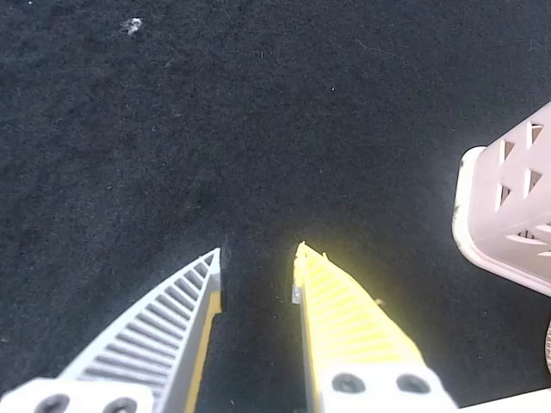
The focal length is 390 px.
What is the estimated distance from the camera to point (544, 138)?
152 mm

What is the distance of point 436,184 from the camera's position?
0.656 feet

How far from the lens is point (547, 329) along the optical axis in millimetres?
183

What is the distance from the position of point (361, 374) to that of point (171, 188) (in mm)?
115

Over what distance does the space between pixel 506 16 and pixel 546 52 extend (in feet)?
0.116

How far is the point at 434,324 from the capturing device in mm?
172

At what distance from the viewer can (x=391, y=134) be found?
8.10 inches

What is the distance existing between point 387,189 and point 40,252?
6.04 inches

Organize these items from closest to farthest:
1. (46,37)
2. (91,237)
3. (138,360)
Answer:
1. (138,360)
2. (91,237)
3. (46,37)

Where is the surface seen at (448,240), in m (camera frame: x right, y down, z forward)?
(0.088, 0.019, 0.189)

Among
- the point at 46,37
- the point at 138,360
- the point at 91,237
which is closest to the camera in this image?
the point at 138,360

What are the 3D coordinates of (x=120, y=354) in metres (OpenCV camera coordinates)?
(-0.031, 0.033, 0.084)

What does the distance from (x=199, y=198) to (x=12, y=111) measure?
0.085 m

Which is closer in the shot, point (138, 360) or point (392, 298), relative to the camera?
point (138, 360)

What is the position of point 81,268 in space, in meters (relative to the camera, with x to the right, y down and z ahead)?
(-0.069, 0.025, 0.148)

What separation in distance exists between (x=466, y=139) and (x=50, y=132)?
0.206m

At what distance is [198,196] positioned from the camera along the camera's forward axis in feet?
0.556

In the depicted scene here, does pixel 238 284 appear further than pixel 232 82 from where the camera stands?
No

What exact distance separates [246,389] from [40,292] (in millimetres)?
83

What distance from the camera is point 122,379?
7.7cm

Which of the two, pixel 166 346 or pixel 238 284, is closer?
pixel 166 346

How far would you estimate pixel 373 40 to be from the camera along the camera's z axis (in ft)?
0.749

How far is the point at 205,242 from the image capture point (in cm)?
16.3
